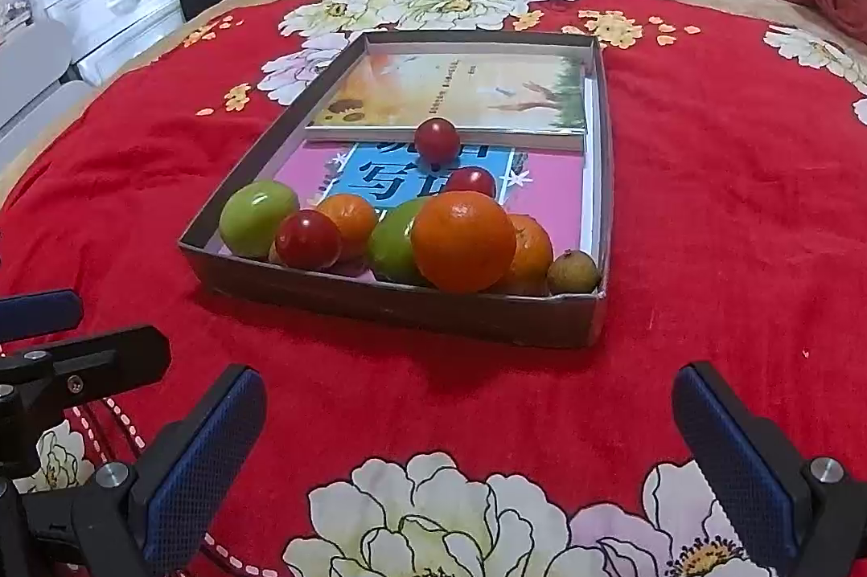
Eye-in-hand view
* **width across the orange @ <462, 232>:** 4.0 cm
